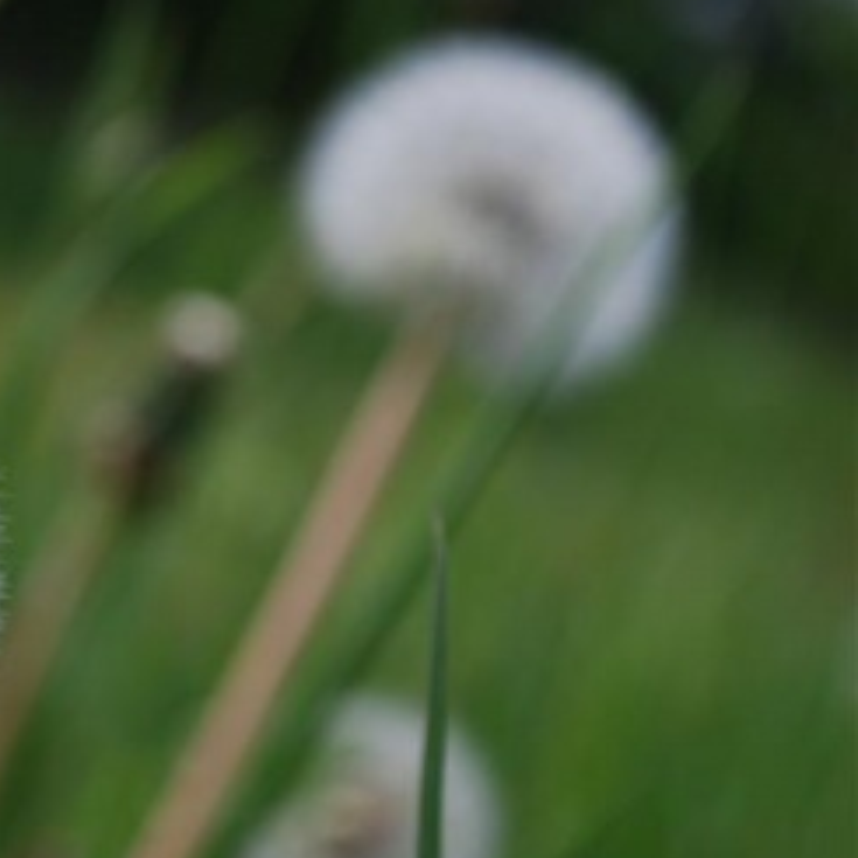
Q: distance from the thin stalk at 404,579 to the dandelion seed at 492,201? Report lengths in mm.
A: 196
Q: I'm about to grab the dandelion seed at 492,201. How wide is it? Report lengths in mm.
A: 46
